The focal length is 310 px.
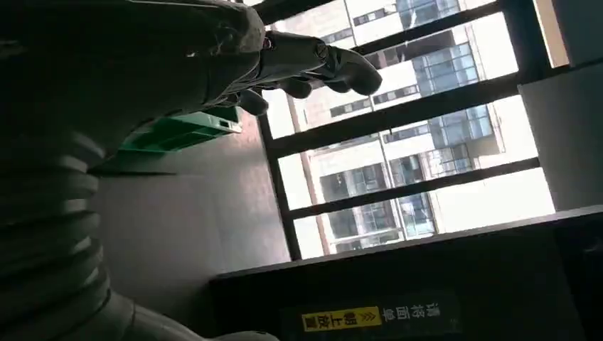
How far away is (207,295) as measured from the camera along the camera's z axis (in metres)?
0.39

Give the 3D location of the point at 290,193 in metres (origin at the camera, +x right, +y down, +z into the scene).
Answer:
(-0.152, 0.207, 2.893)

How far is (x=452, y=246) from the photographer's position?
0.32 m

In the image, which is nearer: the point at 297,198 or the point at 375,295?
the point at 375,295

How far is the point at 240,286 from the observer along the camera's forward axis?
0.38 m

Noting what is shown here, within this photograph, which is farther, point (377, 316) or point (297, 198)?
point (297, 198)

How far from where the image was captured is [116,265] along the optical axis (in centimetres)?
27.2

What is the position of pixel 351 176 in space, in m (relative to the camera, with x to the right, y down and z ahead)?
(0.406, 0.044, 2.753)

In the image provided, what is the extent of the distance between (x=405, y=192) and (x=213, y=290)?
7.821 feet

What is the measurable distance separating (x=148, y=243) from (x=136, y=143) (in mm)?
109

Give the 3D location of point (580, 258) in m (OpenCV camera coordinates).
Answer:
(0.257, 0.082, 0.283)

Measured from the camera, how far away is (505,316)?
29.7cm

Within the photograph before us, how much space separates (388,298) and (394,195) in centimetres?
236.8

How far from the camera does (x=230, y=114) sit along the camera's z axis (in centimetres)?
40.3

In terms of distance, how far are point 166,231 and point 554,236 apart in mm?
405

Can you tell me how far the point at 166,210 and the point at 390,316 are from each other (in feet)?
0.92

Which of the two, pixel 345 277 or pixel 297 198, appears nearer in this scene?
pixel 345 277

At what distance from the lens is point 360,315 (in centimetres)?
33.8

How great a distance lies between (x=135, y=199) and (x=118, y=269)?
0.242 ft

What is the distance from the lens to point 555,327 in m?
0.28

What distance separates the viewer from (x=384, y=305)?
33.1 cm
